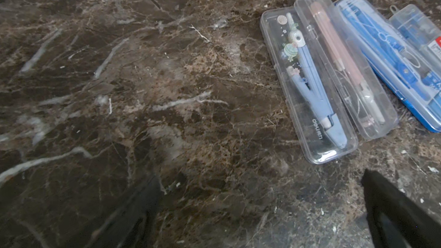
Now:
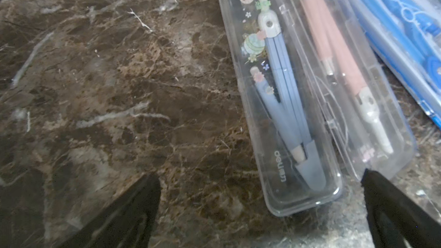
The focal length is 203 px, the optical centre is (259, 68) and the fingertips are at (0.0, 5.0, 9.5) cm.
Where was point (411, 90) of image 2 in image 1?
[390, 83]
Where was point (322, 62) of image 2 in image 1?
[335, 63]
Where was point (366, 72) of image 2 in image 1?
[362, 72]
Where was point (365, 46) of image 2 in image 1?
[360, 55]
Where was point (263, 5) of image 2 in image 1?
[292, 26]
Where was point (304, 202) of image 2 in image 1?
[333, 154]
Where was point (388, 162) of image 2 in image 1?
[383, 127]
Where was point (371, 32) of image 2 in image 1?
[362, 47]
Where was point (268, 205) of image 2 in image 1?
[308, 157]
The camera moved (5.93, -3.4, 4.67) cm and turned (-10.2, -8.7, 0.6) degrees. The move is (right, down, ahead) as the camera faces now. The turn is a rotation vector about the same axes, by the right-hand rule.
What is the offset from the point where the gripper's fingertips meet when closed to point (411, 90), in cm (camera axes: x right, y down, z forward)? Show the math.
Match in image 1: (390, 83)
Lens distortion: small
Corrected for the turn = (390, 83) rotated by (10.2, 8.7, -0.6) degrees = (439, 45)
Parallax in y = 45 - 90 = -45 px
Pixels from centre = 45 - 68 = -23 px
Depth = (focal length * move down - pixels from centre * move ahead) / parallax = (203 * (-3.4) - (-23) * 4.67) / (-45) = (-690.2 - (-107.41)) / (-45) = -582.79 / (-45) = 13.0 cm
Right of the camera = (x - centre x) * depth / focal length = (411 - 259) * 13.0 / 203 = 9.7 cm
Down from the camera = (y - centre y) * depth / focal length = (90 - 68) * 13.0 / 203 = 1.4 cm
From the fingertips = (right, down, depth) - fingertips = (9.7, 1.4, 13.0) - (0.0, 5.0, 9.5) = (9.7, -3.6, 3.5) cm
Is that point where the fingertips would close? no
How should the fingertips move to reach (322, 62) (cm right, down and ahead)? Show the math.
Match in image 1: (335, 63)
Lens distortion: small
Corrected for the turn = (335, 63) rotated by (10.2, 8.7, -0.6) degrees = (375, 23)
Parallax in x = 375 - 322 = 53 px
Pixels from centre = 375 - 259 = 116 px
Depth = (focal length * move right - pixels from centre * move ahead) / parallax = (203 * 5.93 - 116 * 4.67) / 53 = (1203.79 - 541.72) / 53 = 662.07 / 53 = 12.5 cm
Right of the camera = (x - centre x) * depth / focal length = (322 - 259) * 12.5 / 203 = 3.9 cm
Down from the camera = (y - centre y) * depth / focal length = (62 - 68) * 12.5 / 203 = -0.4 cm
From the fingertips = (right, down, depth) - fingertips = (3.9, -0.4, 12.5) - (0.0, 5.0, 9.5) = (3.9, -5.4, 3.0) cm
Is that point where the fingertips would close? no
